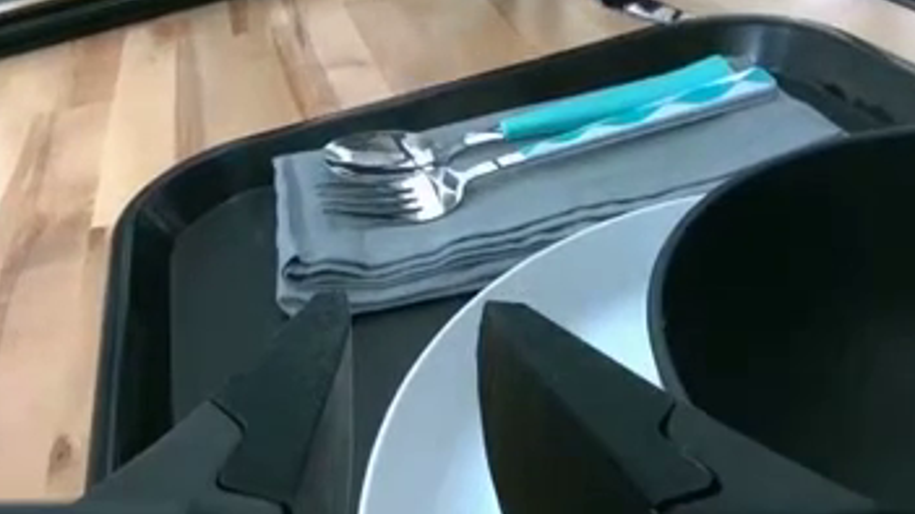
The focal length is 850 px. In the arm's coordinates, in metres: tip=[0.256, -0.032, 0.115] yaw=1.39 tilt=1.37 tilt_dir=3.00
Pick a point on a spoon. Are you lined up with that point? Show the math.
Spoon: at (400, 160)
Going straight down, the gripper lands: below the image
Gap right in the image ~ -0.008 m
Gap up in the image ~ 0.260 m
Image right, in the arm's axes = (cos(yaw), sin(yaw)) = (cos(1.39), sin(1.39)) = (0.180, 0.984)
Image up, in the arm's axes = (-sin(yaw), cos(yaw)) = (-0.984, 0.180)
Move = gap right * image right + gap up * image up = -0.008 * (0.180, 0.984) + 0.260 * (-0.984, 0.180) = (-0.257, 0.039) m
Goal = tip + move = (0.256, -0.032) + (-0.257, 0.039) = (-0.001, 0.007) m
Distance to move = sqrt((-0.257)**2 + 0.039**2) = 0.260 m
Lined up (within 0.02 m)? 0.260 >= 0.02, so no
